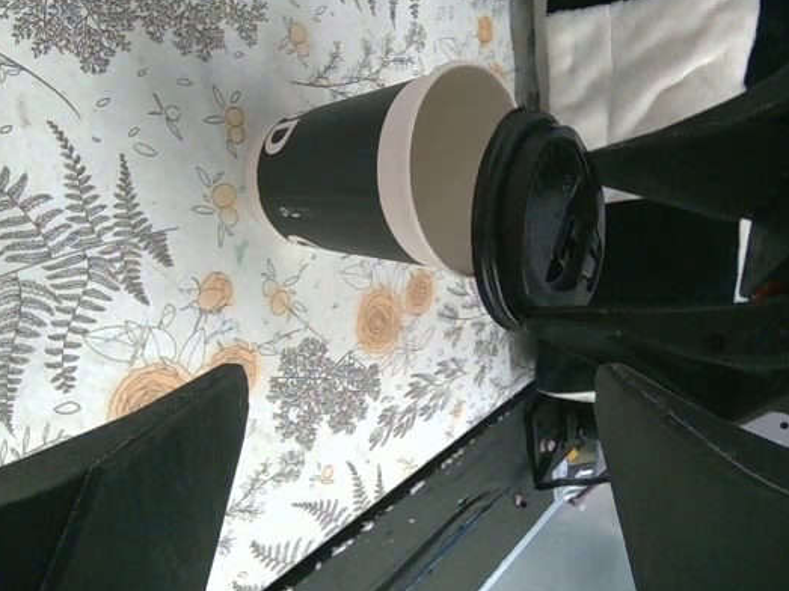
Moving forward 20 cm along where it's aimed, does the hand stay short of the cup?
No
In the photo, does the cup appear to the left of the hand?
Yes
